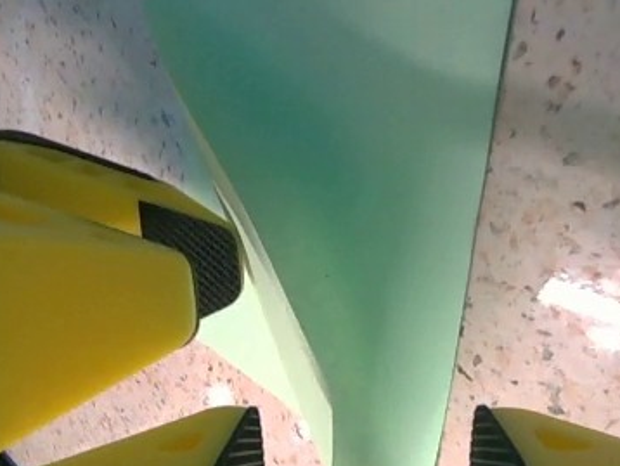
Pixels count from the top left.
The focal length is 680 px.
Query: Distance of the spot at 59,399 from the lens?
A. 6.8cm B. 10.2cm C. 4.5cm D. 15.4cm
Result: B
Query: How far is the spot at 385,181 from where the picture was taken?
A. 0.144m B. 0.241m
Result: A
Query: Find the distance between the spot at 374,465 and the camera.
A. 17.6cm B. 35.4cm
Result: A
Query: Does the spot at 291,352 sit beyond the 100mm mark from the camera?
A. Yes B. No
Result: A
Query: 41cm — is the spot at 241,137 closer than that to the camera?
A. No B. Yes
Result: B
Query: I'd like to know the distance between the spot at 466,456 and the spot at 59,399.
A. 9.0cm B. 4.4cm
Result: A
